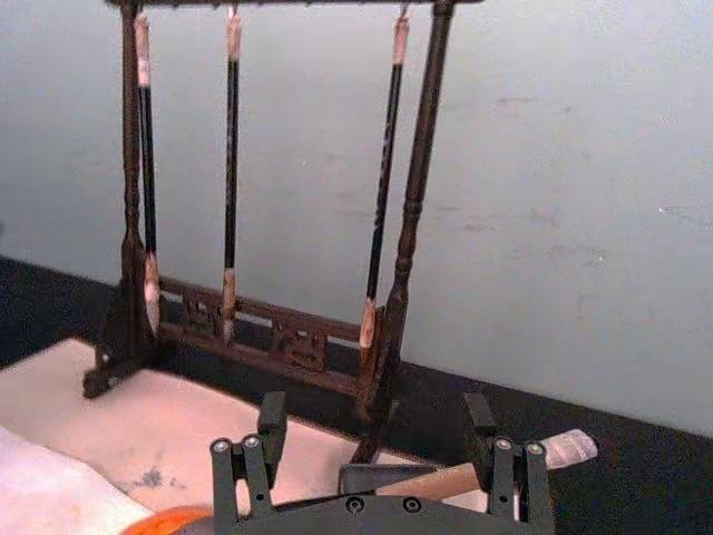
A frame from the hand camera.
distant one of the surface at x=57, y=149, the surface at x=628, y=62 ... The surface at x=57, y=149.
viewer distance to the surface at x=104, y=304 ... 582 millimetres.
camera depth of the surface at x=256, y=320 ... 568 millimetres.
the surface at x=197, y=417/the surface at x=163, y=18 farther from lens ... The surface at x=163, y=18.
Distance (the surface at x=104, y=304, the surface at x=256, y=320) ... 209 millimetres.
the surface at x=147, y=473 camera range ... 328 millimetres.
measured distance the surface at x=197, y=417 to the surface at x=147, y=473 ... 63 millimetres.
